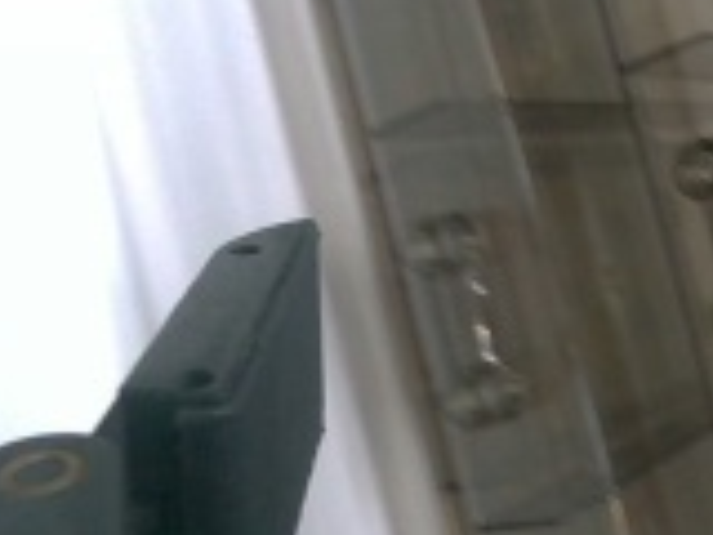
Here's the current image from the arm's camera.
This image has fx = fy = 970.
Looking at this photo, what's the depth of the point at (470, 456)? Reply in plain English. 21 centimetres from the camera.
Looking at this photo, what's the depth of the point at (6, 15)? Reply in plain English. 17 centimetres from the camera.
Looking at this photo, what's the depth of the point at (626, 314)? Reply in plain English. 18 centimetres from the camera.
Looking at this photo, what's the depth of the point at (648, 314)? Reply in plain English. 17 centimetres from the camera.
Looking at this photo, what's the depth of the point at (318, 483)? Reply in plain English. 19 centimetres from the camera.
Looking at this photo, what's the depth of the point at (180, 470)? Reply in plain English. 7 centimetres from the camera.
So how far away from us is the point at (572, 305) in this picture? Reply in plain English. Maybe 18 centimetres.
